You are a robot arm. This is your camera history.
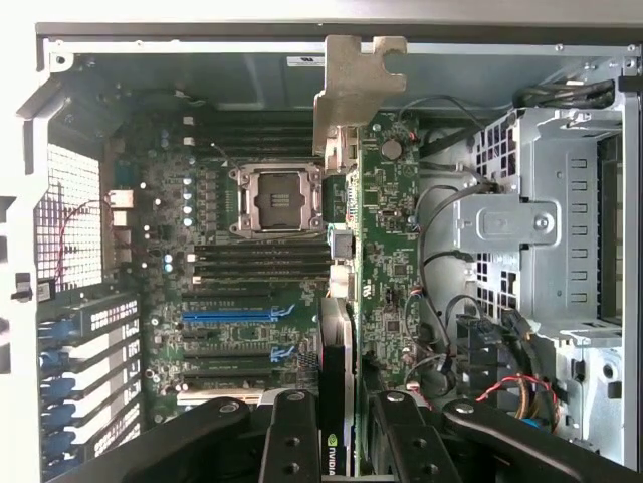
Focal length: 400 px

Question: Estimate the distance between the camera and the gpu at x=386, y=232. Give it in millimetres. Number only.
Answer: 407

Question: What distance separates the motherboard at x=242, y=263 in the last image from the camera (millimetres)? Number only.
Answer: 400

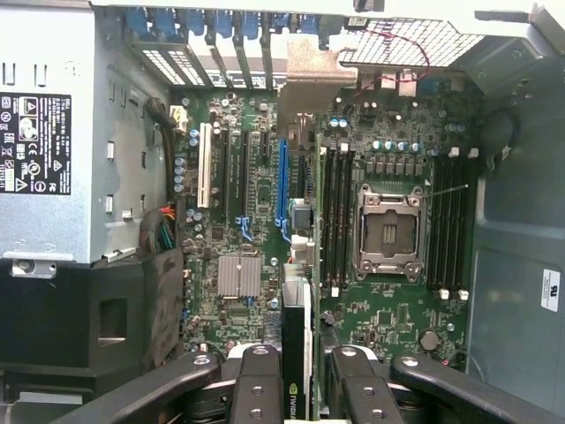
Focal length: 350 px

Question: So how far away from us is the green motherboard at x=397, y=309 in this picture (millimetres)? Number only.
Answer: 375

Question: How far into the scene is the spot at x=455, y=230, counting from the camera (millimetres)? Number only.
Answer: 369

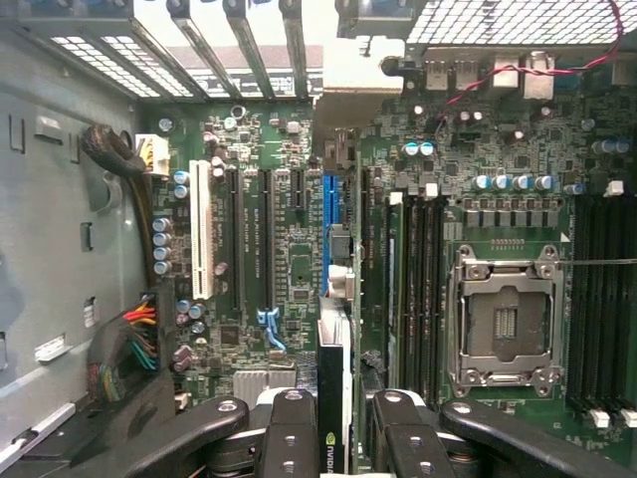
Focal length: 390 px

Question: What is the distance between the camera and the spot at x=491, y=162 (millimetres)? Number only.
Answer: 251

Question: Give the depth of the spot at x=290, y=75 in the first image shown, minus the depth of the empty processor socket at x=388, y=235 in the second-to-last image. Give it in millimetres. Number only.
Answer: -49

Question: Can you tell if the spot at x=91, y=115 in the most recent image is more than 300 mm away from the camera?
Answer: No

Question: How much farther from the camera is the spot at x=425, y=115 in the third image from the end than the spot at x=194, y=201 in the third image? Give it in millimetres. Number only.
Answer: 171

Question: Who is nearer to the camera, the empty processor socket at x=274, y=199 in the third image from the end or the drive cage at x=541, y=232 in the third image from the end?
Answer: drive cage

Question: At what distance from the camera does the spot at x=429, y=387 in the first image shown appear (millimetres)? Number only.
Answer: 408

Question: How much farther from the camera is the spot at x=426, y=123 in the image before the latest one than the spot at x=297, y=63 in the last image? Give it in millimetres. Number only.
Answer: 177

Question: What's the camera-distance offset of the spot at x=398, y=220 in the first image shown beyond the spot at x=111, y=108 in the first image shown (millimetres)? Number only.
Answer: 78

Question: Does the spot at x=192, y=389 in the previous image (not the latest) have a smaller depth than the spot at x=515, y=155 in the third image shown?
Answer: Yes

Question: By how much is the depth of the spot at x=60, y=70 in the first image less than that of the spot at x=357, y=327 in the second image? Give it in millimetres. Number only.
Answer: 124

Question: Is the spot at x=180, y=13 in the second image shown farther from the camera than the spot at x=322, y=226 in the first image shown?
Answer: No

